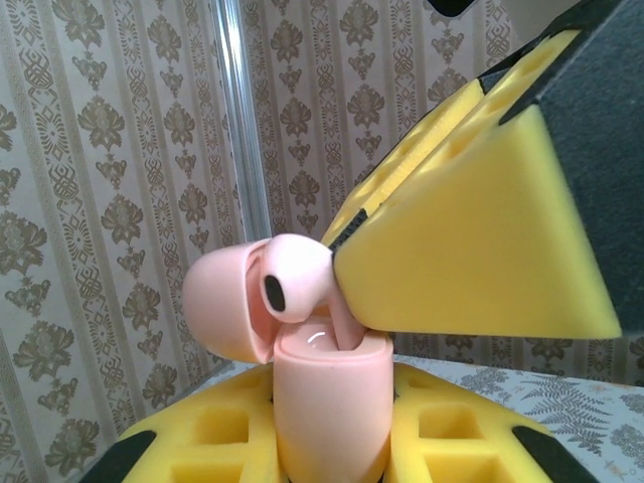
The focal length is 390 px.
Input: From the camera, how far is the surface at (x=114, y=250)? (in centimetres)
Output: approximately 55.6cm
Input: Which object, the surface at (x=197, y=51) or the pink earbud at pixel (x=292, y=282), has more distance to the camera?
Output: the surface at (x=197, y=51)
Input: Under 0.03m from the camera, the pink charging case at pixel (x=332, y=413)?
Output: nope
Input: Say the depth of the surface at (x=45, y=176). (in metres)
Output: approximately 0.477m
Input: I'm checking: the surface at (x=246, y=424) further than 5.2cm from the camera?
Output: yep
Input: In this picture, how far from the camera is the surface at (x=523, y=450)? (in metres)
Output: approximately 0.055m
